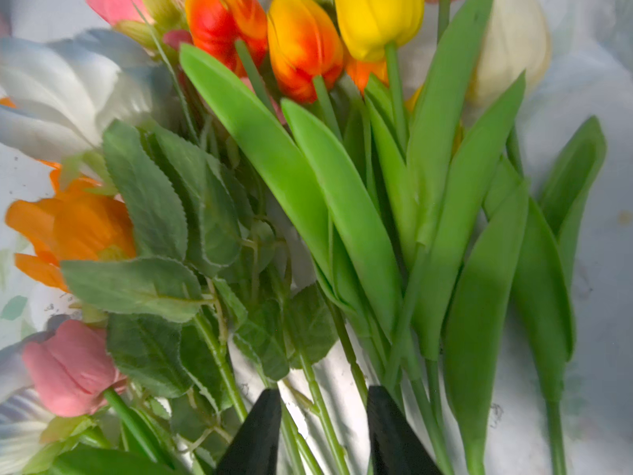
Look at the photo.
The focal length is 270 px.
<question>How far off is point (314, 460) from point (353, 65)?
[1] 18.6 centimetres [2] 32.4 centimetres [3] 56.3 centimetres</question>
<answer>1</answer>
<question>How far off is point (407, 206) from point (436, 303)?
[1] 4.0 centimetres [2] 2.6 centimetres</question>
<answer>1</answer>
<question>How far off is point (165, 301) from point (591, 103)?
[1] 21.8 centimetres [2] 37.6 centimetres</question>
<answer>1</answer>
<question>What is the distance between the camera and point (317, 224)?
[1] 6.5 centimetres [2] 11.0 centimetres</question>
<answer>2</answer>
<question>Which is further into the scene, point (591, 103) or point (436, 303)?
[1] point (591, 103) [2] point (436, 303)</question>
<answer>1</answer>
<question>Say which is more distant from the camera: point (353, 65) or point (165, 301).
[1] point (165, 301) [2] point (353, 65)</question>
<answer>2</answer>
